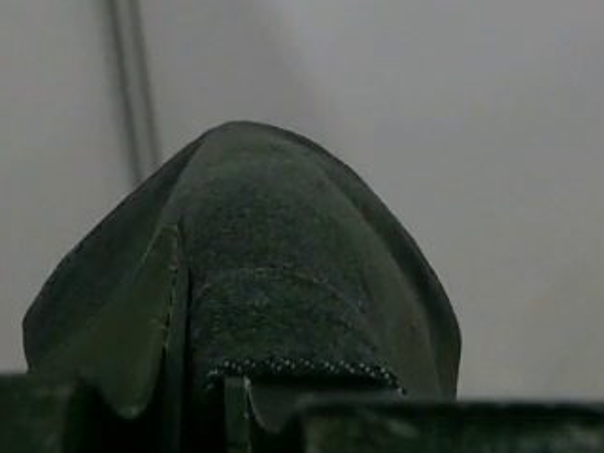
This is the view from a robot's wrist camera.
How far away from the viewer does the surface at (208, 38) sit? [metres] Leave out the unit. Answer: 0.683
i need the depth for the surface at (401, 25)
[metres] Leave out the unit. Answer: 0.635
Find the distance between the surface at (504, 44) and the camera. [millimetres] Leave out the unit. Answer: 623
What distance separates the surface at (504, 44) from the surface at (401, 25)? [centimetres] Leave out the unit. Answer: 8.6
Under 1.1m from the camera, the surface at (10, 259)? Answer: Yep.
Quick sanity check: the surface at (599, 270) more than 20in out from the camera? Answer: Yep.
